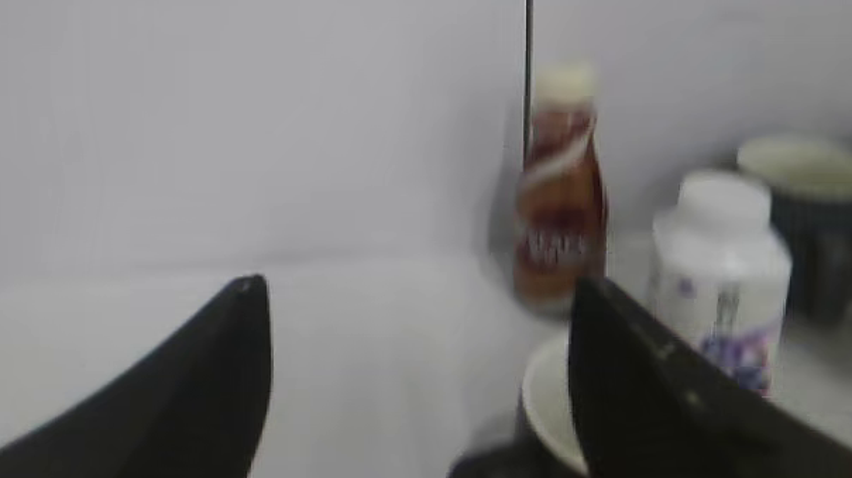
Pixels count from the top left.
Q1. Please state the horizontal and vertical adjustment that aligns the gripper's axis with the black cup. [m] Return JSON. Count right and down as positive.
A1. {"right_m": 0.050, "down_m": 0.112}

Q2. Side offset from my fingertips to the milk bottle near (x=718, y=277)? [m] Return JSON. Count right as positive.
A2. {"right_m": 0.142}

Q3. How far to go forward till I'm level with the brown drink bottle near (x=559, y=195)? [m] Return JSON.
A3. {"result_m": 0.267}

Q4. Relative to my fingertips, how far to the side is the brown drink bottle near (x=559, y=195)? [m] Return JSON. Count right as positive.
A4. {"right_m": 0.088}

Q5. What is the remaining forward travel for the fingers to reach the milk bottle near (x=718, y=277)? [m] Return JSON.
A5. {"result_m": 0.179}

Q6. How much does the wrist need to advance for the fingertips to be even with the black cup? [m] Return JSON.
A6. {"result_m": 0.097}

